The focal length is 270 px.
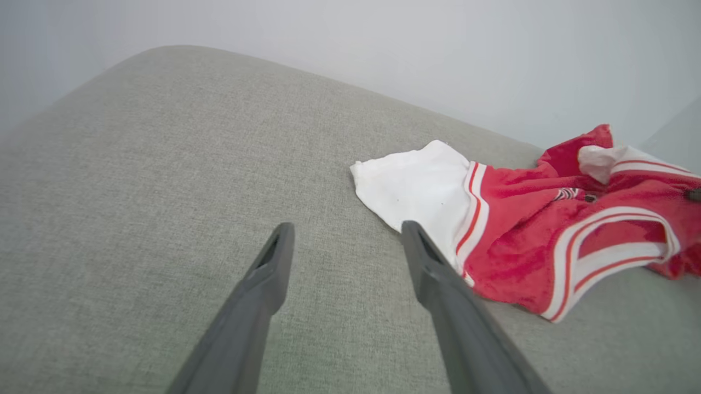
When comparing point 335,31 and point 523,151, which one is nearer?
point 523,151

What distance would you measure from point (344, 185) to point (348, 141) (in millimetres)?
68

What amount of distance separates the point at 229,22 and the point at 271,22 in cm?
8.0

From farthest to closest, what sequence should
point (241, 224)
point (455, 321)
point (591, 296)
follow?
point (591, 296) > point (241, 224) > point (455, 321)

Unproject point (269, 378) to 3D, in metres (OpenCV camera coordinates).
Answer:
(-0.044, 0.091, 0.142)

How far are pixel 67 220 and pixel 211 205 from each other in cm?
8.6

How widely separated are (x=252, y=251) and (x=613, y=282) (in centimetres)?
33.3

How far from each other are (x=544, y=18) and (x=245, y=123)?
1.840 feet

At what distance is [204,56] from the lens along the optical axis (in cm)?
35.0

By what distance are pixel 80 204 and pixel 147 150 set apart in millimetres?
63

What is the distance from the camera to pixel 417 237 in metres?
0.093

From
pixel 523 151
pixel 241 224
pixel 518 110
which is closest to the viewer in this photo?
pixel 241 224

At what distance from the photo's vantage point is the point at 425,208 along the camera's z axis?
0.237 meters

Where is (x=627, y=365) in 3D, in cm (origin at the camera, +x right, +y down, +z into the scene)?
(22.4, 12.7, 20.2)

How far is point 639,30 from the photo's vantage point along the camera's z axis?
0.464 m

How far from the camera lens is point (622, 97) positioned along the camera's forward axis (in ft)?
1.832

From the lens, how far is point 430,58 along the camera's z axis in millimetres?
523

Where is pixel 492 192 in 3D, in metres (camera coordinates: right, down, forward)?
(0.137, -0.016, 0.259)

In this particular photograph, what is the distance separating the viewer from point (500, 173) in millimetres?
279

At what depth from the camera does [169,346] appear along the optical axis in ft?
0.455

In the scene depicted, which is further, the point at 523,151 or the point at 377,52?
the point at 377,52

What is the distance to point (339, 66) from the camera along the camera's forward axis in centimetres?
53.8
